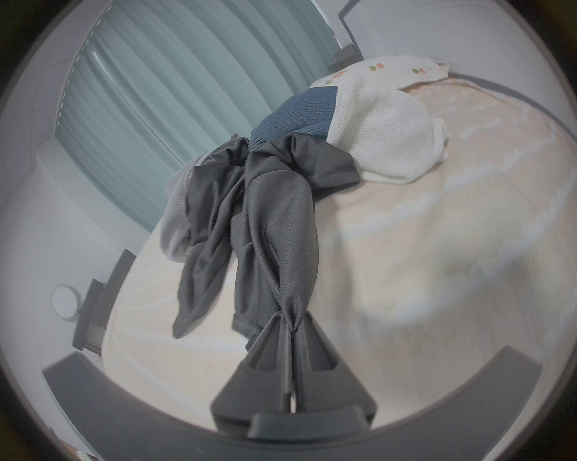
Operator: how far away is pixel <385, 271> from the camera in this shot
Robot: Roughly 9.9 cm
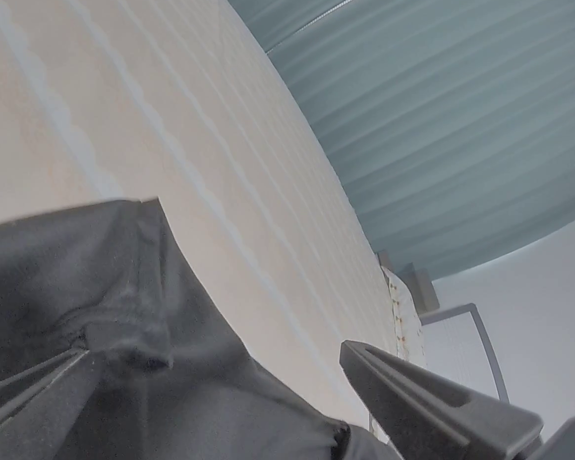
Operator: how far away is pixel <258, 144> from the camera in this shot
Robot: Roughly 35.1 cm
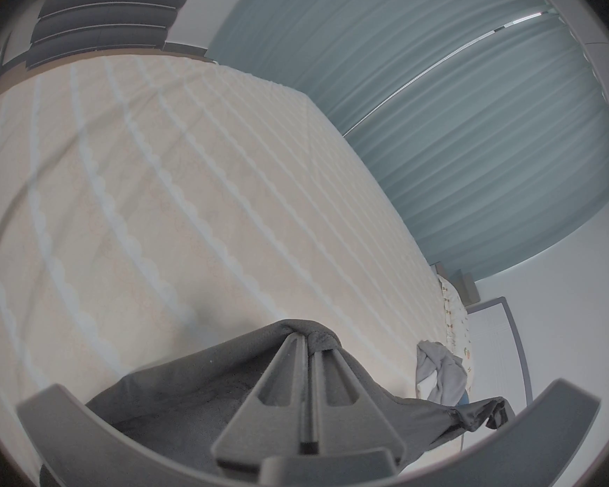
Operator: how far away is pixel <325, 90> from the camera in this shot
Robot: Roughly 101.7 cm
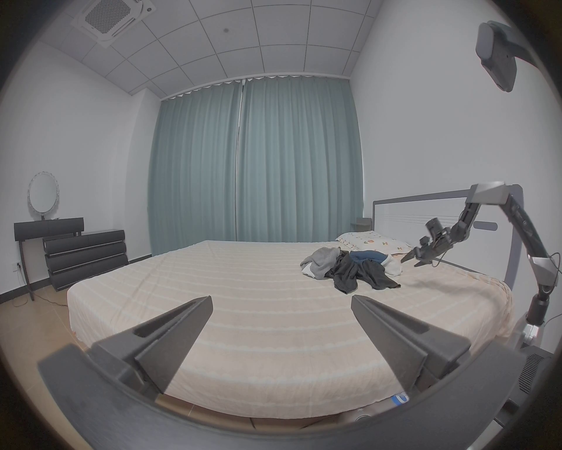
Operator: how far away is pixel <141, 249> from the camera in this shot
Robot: Roughly 191.4 cm
